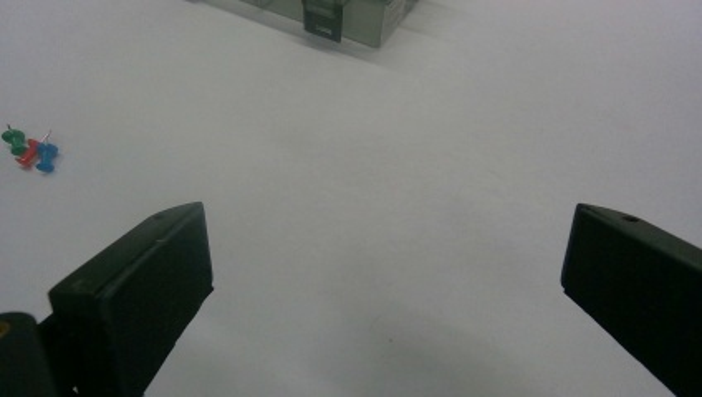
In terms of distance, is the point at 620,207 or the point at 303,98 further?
the point at 303,98

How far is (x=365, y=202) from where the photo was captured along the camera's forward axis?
18.0cm

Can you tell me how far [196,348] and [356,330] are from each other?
65 millimetres

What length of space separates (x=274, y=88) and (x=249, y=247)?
0.344ft

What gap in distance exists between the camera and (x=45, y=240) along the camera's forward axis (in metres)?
0.164

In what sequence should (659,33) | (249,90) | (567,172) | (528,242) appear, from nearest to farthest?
(528,242)
(567,172)
(249,90)
(659,33)

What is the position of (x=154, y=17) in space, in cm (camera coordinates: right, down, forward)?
(-14.0, -13.0, 25.6)

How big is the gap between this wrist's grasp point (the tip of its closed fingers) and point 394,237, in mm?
61

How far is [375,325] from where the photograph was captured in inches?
5.90

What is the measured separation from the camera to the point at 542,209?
0.181 metres

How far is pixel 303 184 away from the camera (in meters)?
0.184

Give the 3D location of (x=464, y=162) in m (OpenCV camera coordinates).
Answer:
(0.062, -0.019, 0.195)

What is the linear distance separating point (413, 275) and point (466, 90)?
0.128 meters

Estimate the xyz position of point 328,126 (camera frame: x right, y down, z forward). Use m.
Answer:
(-0.012, -0.041, 0.205)

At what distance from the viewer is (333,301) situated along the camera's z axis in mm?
154

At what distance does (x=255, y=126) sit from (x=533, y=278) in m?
0.162

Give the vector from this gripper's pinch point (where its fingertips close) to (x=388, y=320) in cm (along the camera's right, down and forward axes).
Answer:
(0.7, 4.5, 3.9)

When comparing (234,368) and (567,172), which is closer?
(234,368)

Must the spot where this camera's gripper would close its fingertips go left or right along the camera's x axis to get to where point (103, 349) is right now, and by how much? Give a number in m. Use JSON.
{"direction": "left", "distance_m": 0.047}

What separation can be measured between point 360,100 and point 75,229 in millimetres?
161

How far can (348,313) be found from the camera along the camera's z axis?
0.152 m

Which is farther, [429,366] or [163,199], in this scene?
[163,199]

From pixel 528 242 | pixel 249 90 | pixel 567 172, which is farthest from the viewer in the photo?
pixel 249 90

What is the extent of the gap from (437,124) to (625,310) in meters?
0.150

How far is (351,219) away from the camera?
175 mm

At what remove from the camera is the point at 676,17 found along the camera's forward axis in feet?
0.901

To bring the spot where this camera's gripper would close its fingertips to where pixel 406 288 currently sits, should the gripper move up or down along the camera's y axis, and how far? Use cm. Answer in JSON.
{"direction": "down", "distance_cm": 3.3}
